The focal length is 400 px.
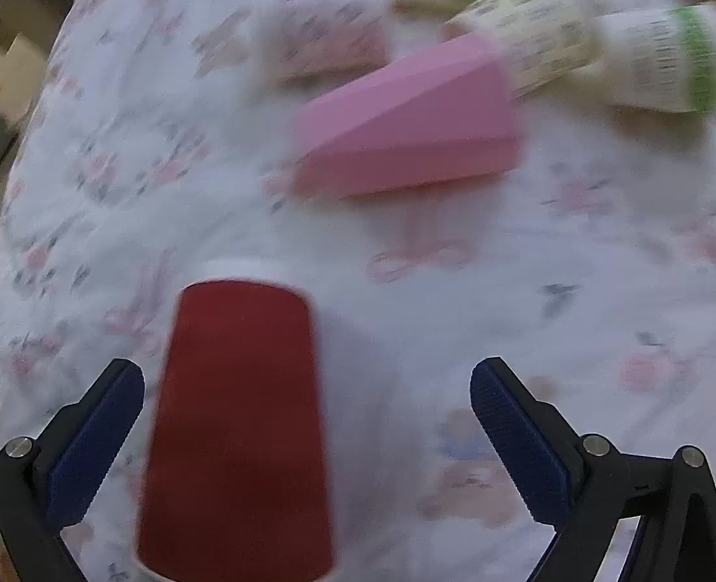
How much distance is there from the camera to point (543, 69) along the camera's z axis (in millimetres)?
163

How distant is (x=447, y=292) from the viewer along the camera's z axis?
18.7 cm

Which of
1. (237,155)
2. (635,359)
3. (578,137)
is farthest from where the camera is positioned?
(237,155)

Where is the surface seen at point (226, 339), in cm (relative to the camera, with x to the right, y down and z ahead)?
(-4.8, 1.9, 14.2)

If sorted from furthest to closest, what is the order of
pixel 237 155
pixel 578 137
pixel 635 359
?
pixel 237 155, pixel 578 137, pixel 635 359

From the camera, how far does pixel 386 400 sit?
0.600 ft

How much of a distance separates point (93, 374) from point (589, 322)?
0.918 ft

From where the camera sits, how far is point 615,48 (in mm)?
147

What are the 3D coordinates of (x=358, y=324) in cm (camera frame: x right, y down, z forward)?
(0.0, 1.6, 19.3)

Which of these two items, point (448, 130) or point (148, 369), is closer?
point (448, 130)

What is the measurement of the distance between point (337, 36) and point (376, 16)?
0.078 feet

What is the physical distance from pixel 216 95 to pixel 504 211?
19.6cm

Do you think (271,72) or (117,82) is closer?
(271,72)

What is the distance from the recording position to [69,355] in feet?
0.694

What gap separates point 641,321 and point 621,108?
124mm

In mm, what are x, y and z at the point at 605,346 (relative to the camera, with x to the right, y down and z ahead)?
(122, 30, 168)

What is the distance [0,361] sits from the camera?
20.4 centimetres

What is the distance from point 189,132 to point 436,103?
0.556 ft

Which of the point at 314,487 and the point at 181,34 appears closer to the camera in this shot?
the point at 314,487

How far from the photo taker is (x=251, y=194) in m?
0.215

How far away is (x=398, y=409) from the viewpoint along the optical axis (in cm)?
18.0

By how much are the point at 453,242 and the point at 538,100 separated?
103 mm

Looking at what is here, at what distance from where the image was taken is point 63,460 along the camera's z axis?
0.205ft
